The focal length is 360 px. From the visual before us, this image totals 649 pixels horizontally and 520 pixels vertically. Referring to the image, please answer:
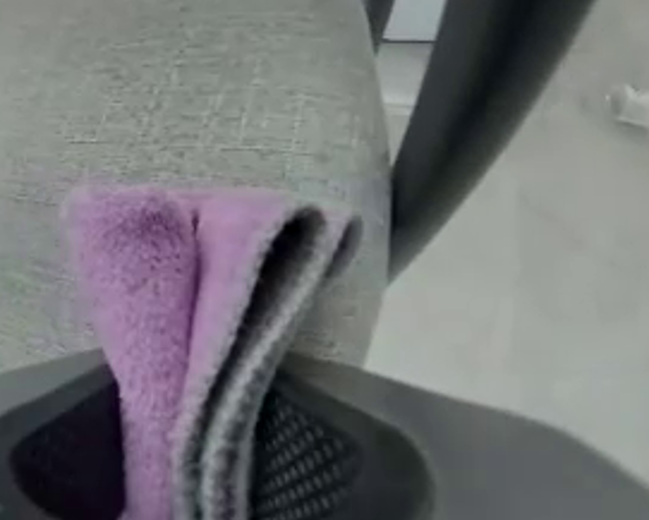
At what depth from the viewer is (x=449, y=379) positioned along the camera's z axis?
1.903 feet

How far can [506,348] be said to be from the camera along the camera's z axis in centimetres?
58.4

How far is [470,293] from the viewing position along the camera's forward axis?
0.587 metres

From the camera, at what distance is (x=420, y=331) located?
1.911 feet

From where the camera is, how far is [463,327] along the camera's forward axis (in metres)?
0.585

